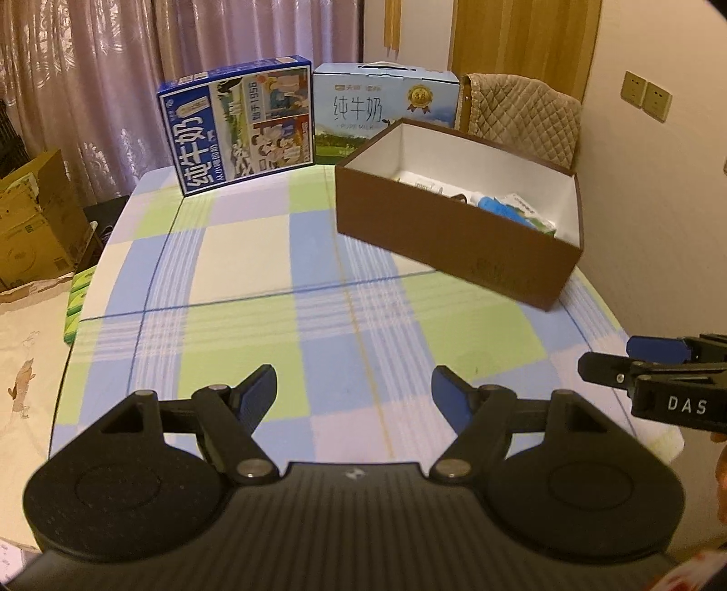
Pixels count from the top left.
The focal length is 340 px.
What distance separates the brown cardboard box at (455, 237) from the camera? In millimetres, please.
Close to 417 millimetres.
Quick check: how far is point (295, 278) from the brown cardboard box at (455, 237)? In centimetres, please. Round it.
About 22 centimetres.
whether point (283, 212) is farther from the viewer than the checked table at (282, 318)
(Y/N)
Y
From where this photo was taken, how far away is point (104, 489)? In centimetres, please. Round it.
Around 4 centimetres.
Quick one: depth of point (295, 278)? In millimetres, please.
Maybe 456 millimetres.
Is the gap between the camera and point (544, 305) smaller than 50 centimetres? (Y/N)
Y
